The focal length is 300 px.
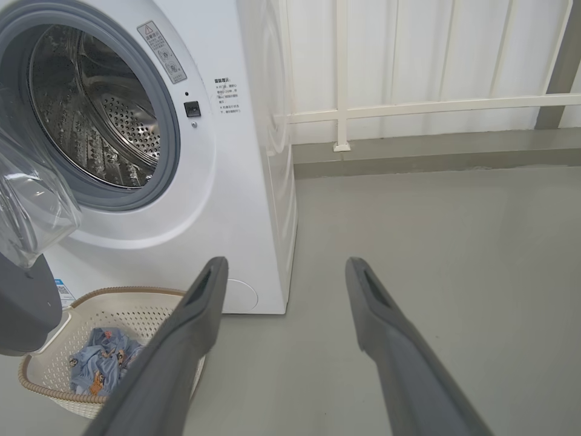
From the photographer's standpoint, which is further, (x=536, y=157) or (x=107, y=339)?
(x=536, y=157)

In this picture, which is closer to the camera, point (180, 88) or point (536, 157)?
point (180, 88)

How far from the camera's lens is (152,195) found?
50.9 cm

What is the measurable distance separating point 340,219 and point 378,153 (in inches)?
16.66

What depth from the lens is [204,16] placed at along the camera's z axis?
345 millimetres

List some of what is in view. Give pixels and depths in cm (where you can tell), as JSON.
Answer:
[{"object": "basket", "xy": [132, 303], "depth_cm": 59.6}, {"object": "drum", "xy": [95, 122]}]

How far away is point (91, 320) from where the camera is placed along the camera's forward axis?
0.58 metres

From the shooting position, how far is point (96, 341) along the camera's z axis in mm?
573

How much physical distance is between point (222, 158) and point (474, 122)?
126.4cm

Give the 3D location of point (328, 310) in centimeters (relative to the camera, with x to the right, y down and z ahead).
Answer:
(8.1, 20.0, 65.4)

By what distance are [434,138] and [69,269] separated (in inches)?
53.40

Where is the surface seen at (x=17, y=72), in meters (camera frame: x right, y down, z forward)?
(-0.448, -0.239, 0.451)

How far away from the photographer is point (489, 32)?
3.396 feet

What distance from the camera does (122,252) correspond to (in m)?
0.57

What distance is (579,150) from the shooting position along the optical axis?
1.07 metres

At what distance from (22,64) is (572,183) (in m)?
1.47

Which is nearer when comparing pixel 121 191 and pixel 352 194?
pixel 121 191

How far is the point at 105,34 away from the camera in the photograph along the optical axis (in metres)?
0.37
